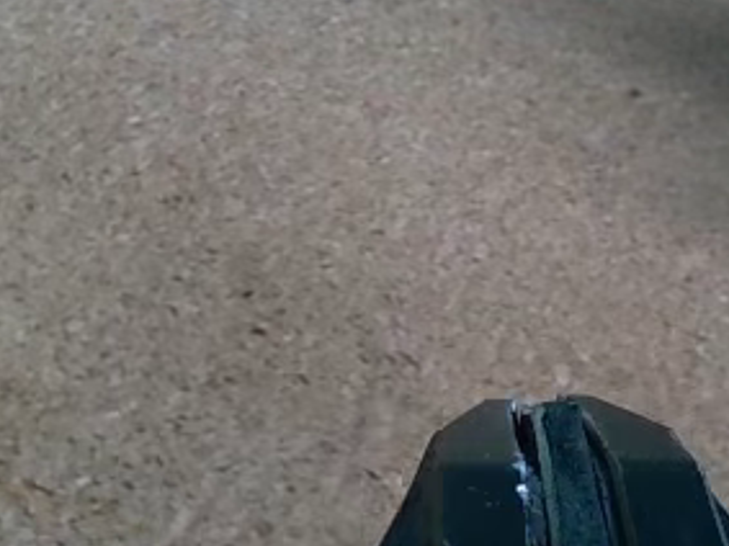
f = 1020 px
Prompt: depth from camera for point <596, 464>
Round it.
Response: about 7 cm

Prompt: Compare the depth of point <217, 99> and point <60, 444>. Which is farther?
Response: point <217, 99>

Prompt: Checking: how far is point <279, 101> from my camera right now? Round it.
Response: about 21 cm

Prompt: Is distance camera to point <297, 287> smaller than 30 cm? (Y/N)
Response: Y

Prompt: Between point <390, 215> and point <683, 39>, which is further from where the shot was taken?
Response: point <683, 39>

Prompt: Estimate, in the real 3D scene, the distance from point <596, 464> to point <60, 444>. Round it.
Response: about 10 cm

